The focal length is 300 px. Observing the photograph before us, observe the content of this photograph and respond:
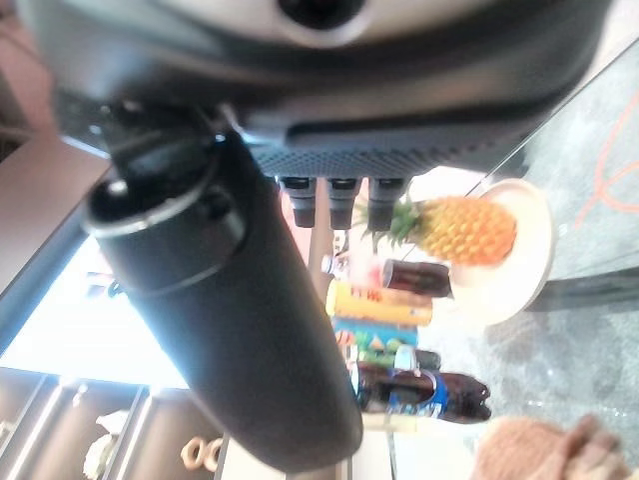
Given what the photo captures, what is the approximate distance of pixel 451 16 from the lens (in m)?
0.037

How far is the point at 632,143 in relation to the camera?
0.939 feet

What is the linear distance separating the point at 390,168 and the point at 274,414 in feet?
0.223

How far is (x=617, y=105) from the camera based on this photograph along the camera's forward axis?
0.303 metres

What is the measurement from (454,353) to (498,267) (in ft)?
0.649

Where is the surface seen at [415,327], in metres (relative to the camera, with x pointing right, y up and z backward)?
(0.190, -0.154, -0.592)

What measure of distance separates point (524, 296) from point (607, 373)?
0.322 feet

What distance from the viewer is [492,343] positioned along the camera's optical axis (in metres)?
0.420

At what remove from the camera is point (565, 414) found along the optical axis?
31.9 cm

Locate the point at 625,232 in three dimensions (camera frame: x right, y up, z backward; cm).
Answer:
(29.1, 1.5, -28.4)

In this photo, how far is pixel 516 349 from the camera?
38.2 cm

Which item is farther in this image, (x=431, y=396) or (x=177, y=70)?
(x=431, y=396)

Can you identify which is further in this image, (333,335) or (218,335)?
(333,335)

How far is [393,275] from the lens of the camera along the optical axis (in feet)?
1.637

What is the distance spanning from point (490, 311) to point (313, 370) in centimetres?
36.0

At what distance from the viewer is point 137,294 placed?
55 mm

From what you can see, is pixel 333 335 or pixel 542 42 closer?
pixel 542 42
